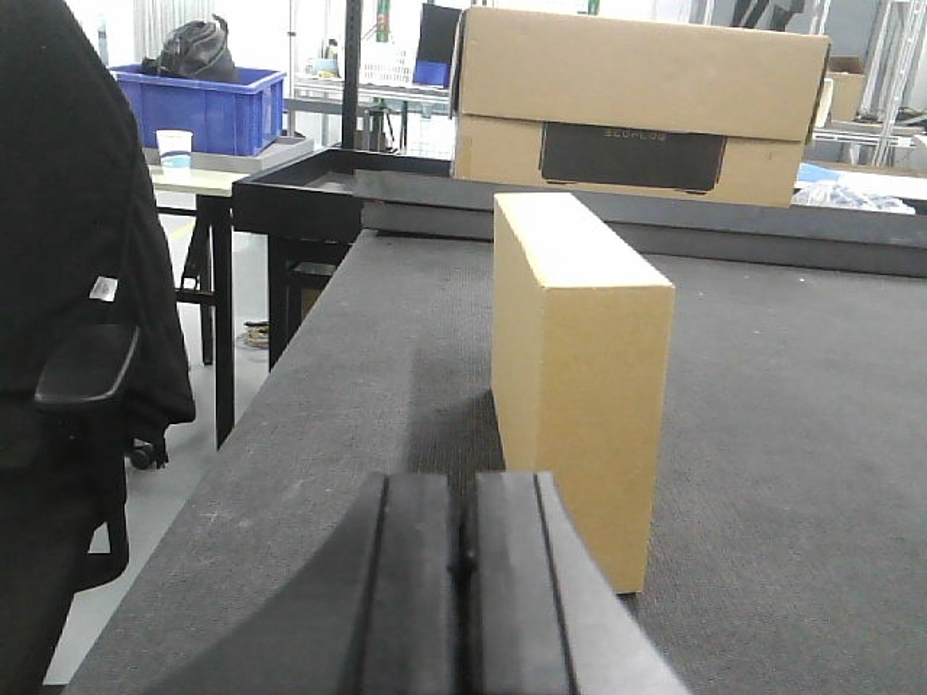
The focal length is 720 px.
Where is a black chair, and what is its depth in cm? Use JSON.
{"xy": [77, 338], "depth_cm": 86.5}
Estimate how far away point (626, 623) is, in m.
0.079
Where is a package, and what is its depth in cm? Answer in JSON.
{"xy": [580, 377], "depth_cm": 29.5}
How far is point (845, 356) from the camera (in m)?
0.670
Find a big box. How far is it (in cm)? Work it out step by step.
Pixel: (638, 94)
Edge pixels: (453, 91), (812, 122)
Apparent size = √((812 − 453)² + (122 − 91)²) = 360 px
True size ≈ 48.0 cm
Distance from the camera = focal length × true size ÷ apparent size = 720 × 48.0 ÷ 360 = 96.0 cm
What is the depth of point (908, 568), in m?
0.374
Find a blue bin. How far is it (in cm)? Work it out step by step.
Pixel: (204, 109)
Edge pixels: (196, 151), (198, 80)
Apparent size = √((198 − 196)² + (151 − 80)²) = 71 px
True size ≈ 15.4 cm
Distance from the camera = focal length × true size ÷ apparent size = 720 × 15.4 ÷ 71 = 156.2 cm
